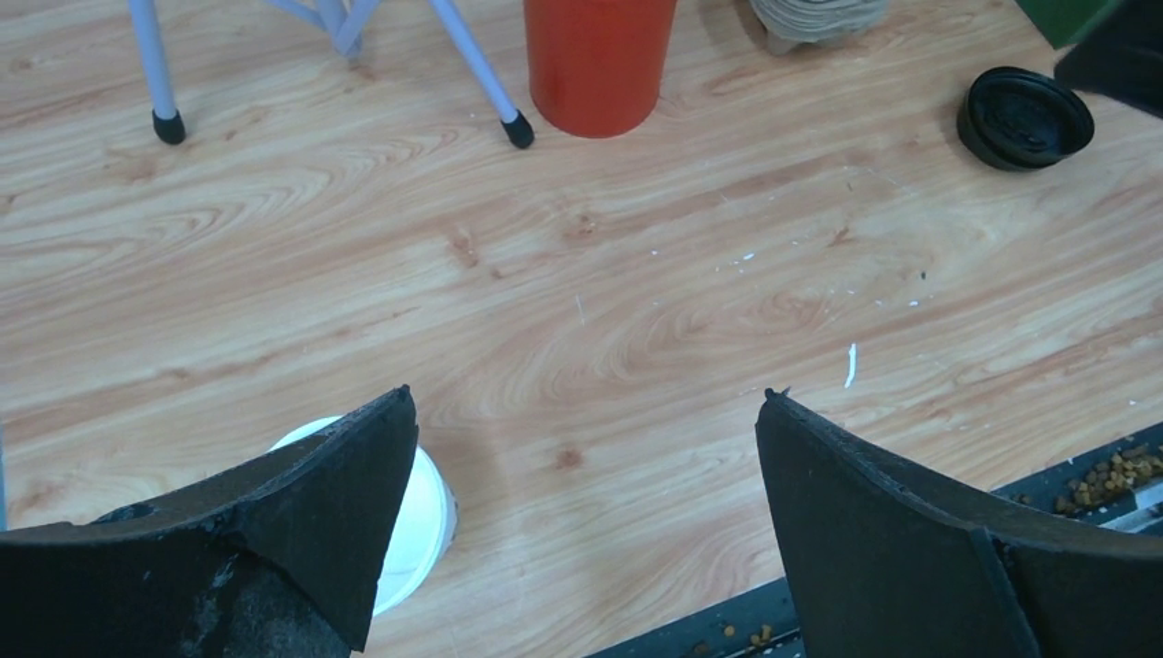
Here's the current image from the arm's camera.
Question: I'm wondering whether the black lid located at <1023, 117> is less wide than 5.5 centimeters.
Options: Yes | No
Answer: No

